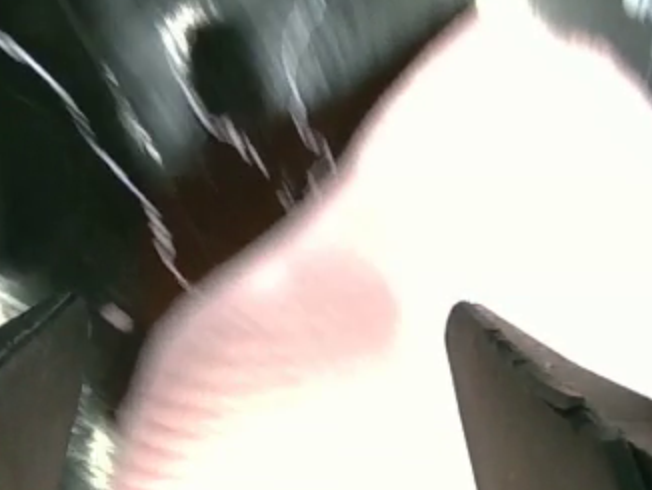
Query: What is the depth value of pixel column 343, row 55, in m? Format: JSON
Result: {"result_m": 0.187}
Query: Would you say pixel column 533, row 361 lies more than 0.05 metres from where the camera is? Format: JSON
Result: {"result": true}
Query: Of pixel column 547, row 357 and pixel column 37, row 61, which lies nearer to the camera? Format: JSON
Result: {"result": "pixel column 547, row 357"}
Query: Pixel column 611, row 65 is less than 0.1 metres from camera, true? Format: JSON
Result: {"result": false}
